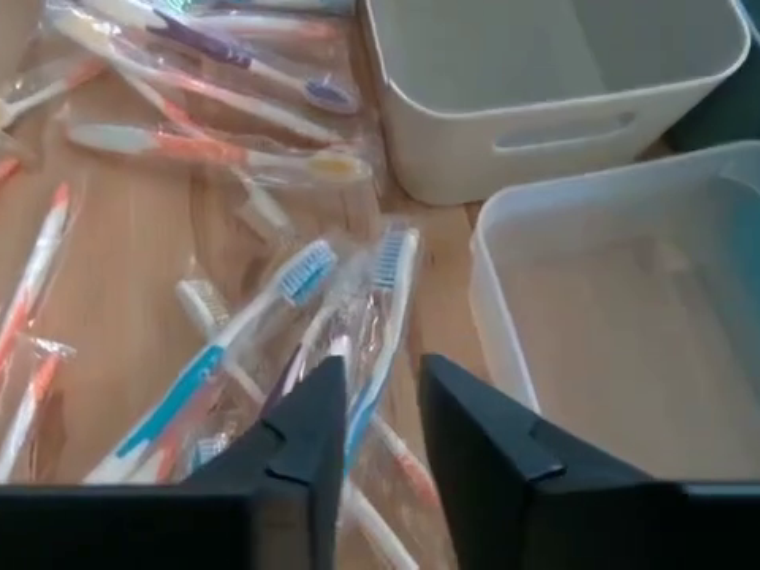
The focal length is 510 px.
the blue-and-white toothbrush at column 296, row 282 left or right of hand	left
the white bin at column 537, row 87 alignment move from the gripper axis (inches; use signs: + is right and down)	3.8, -2.3
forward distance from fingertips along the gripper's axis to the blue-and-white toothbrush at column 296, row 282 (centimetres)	11.0
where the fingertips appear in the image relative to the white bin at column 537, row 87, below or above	below
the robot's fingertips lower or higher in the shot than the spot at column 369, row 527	higher
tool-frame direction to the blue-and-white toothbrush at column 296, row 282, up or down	down
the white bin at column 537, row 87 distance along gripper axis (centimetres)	20.5
